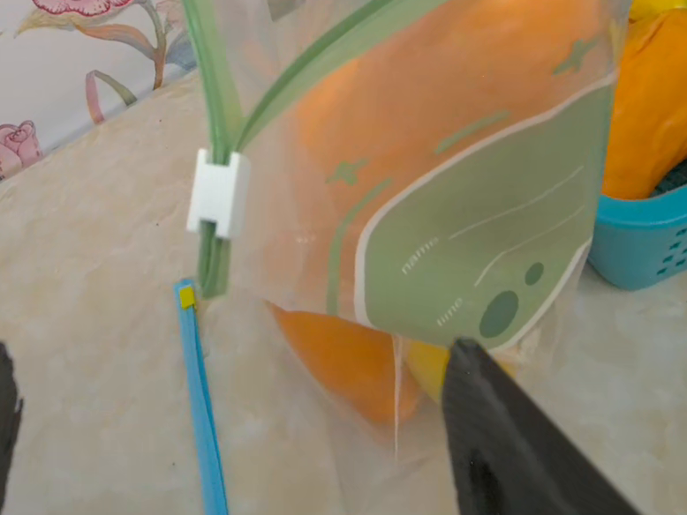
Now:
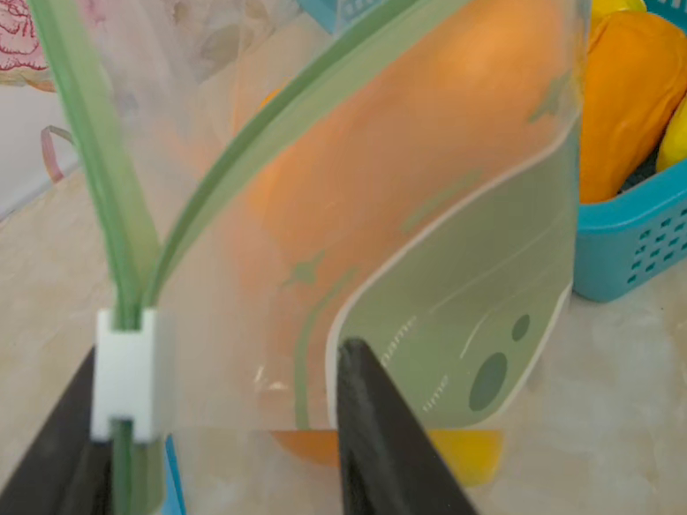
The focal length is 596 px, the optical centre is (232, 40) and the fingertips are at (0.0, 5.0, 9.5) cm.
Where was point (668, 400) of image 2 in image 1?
[685, 387]
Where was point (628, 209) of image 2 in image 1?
[667, 208]
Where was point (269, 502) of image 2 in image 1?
[294, 439]
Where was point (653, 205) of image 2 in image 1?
out of view
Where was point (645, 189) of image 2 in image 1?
out of view
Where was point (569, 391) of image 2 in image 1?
[588, 368]
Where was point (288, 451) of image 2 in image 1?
[315, 382]
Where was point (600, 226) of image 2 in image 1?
[637, 222]
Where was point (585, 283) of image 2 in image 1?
[613, 270]
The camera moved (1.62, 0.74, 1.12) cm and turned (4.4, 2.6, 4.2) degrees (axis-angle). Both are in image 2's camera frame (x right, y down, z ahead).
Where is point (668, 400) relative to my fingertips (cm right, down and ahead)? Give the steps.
Match in image 1: (685, 387)
Lens distortion: small, but non-square pixels can throw off triangulation
Depth: about 25.9 cm
Right of the camera: about 19.0 cm
Down from the camera: about 14.8 cm
Offset = (right, down, depth) - fingertips = (19.0, 14.8, 25.9) - (0.0, 5.0, 9.5) = (19.0, 9.8, 16.4) cm
Between the fingers? no
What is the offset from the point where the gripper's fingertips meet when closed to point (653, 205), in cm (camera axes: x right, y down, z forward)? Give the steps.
Match in image 1: out of view, so can't triangulate
Depth: about 21.8 cm
Right of the camera: about 15.4 cm
Down from the camera: about 5.7 cm
Offset = (right, down, depth) - fingertips = (15.4, 5.7, 21.8) - (0.0, 5.0, 9.5) = (15.4, 0.7, 12.3) cm
Between the fingers? no
